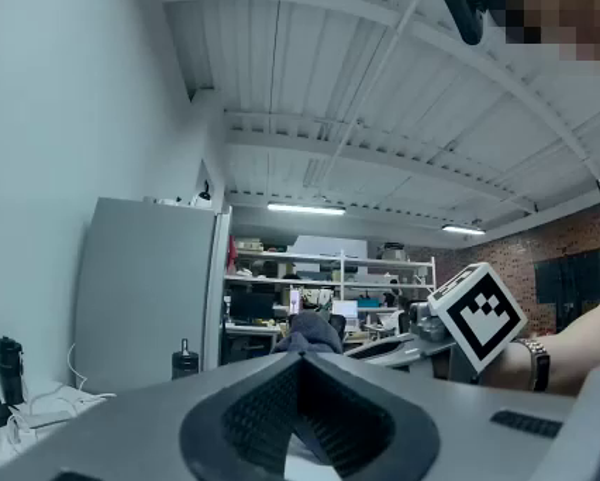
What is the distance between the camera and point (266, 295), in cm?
298.8 centimetres
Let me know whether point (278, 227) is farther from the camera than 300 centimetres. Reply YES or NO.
YES
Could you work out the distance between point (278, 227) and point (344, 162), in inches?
69.2 inches
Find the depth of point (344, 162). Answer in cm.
272.5 centimetres
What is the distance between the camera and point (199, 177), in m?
1.491 metres
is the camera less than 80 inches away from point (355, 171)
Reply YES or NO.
NO
